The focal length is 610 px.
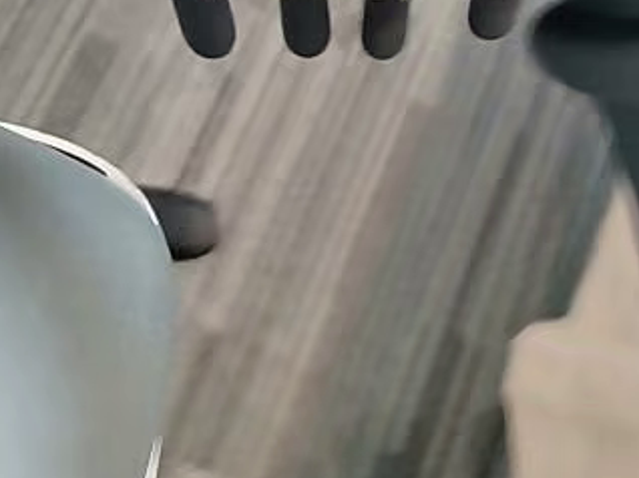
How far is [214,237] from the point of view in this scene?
57.6 centimetres

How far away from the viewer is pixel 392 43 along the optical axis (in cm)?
18.6

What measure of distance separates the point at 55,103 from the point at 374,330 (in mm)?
364

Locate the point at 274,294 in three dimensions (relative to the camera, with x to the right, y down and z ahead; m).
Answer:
(-0.041, 0.050, 0.583)

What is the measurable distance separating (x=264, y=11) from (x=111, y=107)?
0.563ft

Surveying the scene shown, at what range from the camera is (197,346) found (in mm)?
577

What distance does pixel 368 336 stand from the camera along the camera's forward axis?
589 mm

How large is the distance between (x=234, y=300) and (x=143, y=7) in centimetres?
29.1

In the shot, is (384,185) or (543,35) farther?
(384,185)

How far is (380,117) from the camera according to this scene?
1.940ft

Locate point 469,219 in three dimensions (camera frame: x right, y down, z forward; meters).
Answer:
(0.149, -0.019, 0.596)

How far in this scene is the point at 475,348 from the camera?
0.60 metres

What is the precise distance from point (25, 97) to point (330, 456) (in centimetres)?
43.1

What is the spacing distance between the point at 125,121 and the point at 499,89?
0.37m

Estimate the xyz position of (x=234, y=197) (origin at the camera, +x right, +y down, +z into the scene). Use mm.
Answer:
(-80, -40, 580)

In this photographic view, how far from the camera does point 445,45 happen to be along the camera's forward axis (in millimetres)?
594

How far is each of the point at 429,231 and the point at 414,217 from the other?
0.064 feet

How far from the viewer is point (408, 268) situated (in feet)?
1.94

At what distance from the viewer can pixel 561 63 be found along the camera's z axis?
61 mm
